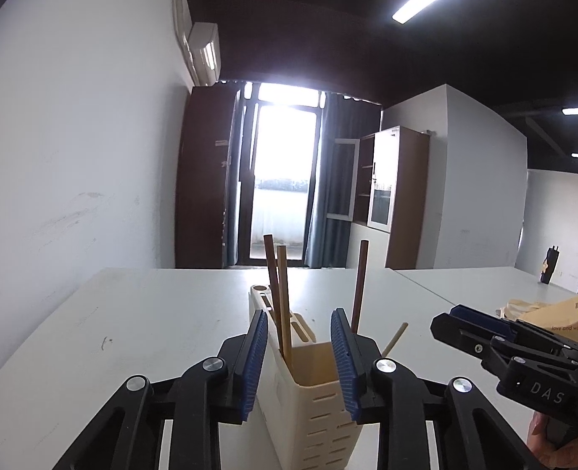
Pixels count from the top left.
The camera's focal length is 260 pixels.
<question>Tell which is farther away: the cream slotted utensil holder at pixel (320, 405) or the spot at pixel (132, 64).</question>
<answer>the spot at pixel (132, 64)</answer>
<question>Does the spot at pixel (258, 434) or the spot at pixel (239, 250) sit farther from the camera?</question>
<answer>the spot at pixel (239, 250)</answer>
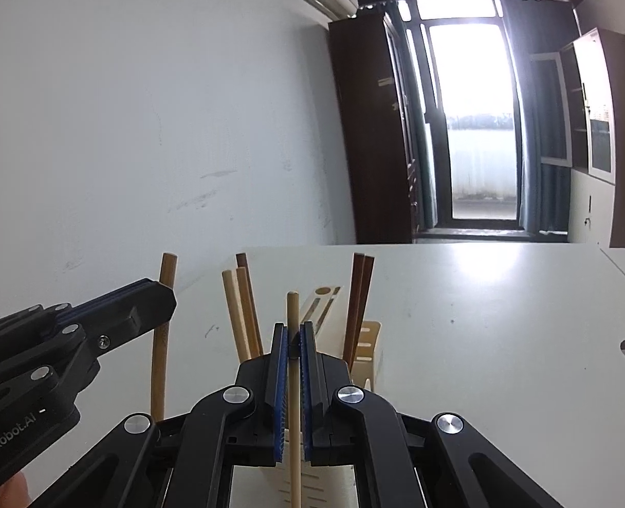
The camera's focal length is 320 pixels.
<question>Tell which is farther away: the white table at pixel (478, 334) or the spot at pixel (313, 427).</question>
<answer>the white table at pixel (478, 334)</answer>
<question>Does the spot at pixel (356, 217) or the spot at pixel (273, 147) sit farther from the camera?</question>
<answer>the spot at pixel (356, 217)</answer>
